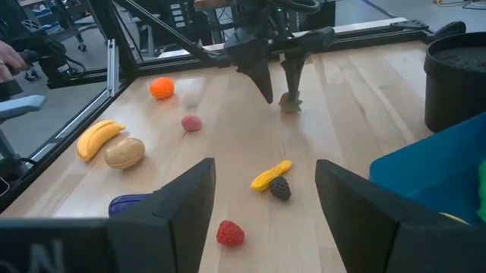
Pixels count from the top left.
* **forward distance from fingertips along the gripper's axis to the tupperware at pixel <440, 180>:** 0.129 m
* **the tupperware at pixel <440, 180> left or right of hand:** right
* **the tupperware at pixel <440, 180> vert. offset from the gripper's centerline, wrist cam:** down 0.079 m
